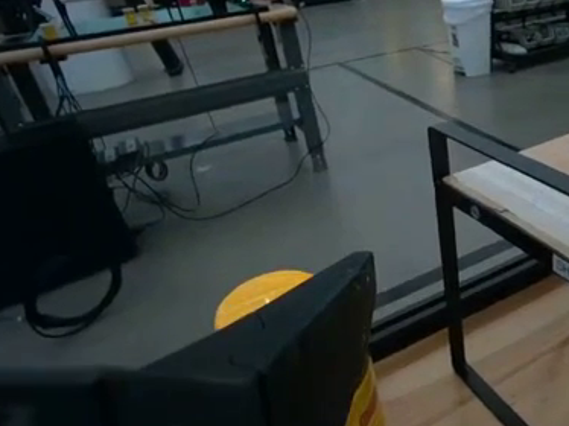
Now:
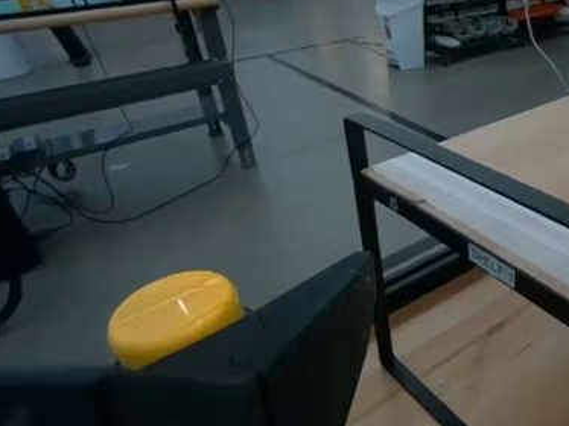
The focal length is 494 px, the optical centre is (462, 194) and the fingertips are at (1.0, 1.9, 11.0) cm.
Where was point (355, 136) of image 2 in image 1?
[438, 144]
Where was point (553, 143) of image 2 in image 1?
out of view
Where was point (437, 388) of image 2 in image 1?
[509, 398]
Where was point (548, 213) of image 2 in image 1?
out of view
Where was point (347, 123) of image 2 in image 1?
[431, 132]
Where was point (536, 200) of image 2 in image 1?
out of view
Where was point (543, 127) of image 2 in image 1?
out of view
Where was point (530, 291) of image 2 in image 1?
out of view
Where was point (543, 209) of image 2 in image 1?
out of view
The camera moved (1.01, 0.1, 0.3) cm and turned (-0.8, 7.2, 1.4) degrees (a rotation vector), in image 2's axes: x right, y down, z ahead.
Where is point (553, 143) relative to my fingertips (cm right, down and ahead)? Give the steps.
Match in image 1: out of view, so can't triangulate
Depth by eye ~ 29.3 cm
Right of the camera = (x - centre x) * depth / focal length = (553 - 462) * 29.3 / 494 = 5.4 cm
Down from the camera = (y - centre y) * depth / focal length = (143 - 194) * 29.3 / 494 = -3.0 cm
From the fingertips = (right, down, depth) - fingertips = (5.4, -3.0, 29.3) - (1.0, 1.9, 11.0) = (4.4, -4.9, 18.3) cm
Between the fingers? no
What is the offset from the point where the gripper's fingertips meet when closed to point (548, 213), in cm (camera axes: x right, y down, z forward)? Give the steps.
Match in image 1: out of view, so can't triangulate
Depth by eye ~ 16.3 cm
Right of the camera = (x - centre x) * depth / focal length = (548 - 462) * 16.3 / 494 = 2.8 cm
Down from the camera = (y - centre y) * depth / focal length = (213 - 194) * 16.3 / 494 = 0.6 cm
From the fingertips = (right, down, depth) - fingertips = (2.8, 0.6, 16.3) - (1.0, 1.9, 11.0) = (1.8, -1.3, 5.3) cm
Between the fingers? no
